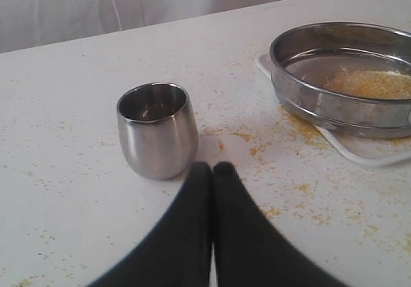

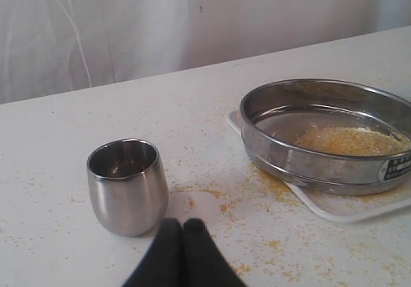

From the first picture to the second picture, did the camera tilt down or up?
up
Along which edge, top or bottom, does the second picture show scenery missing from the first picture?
top
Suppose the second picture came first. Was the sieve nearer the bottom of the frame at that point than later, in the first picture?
yes
